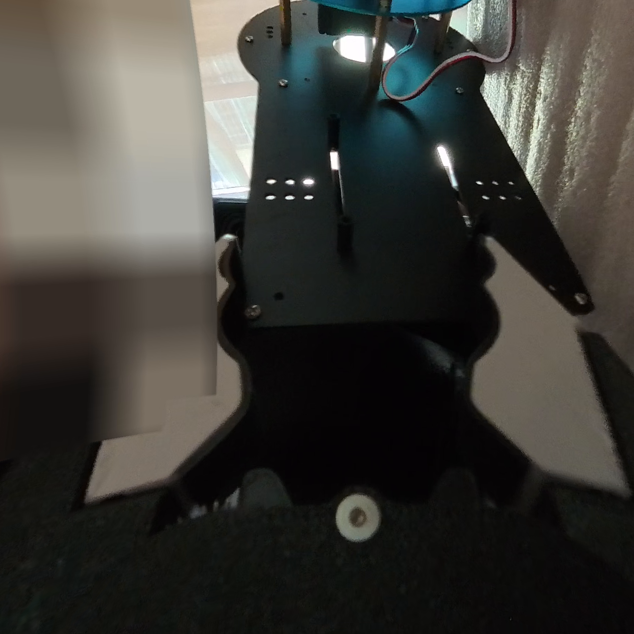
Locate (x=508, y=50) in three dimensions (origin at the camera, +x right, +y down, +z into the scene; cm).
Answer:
(9.6, -13.4, 16.8)

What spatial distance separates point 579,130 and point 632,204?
0.04m

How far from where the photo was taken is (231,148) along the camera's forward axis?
2443mm

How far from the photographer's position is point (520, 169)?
0.17 metres

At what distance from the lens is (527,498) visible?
0.06 m

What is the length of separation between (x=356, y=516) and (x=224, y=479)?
30 millimetres

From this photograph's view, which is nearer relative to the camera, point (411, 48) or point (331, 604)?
point (331, 604)

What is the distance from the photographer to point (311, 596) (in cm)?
4.9

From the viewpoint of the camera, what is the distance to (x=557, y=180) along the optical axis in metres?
0.15

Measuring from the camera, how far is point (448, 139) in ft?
0.59

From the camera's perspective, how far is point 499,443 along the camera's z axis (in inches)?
2.59

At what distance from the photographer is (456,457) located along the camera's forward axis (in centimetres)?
21.9

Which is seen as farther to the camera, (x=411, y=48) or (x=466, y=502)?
(x=411, y=48)

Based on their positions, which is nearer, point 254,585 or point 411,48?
point 254,585

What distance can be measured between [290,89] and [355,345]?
153 millimetres

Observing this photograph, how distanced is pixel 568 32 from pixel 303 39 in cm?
16.7

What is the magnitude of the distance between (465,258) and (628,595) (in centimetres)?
11.4

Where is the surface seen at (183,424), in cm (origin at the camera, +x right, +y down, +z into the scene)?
(-2.3, 1.8, 7.4)

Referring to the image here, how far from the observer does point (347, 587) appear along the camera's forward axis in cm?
4.9

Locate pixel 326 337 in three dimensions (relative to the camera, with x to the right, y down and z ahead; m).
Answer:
(0.004, 0.006, 0.131)

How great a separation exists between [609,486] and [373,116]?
18.8cm
